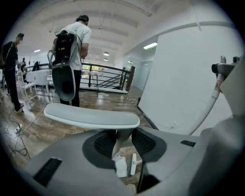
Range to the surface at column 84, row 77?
I'd say 203.0 centimeters.
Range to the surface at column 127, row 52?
I'd say 268.1 centimeters.
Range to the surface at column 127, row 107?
I'd say 160.6 centimeters.
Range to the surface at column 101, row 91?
I'd say 221.1 centimeters.
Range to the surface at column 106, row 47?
I'd say 423.3 centimeters.
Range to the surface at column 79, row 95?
I'd say 156.2 centimeters.
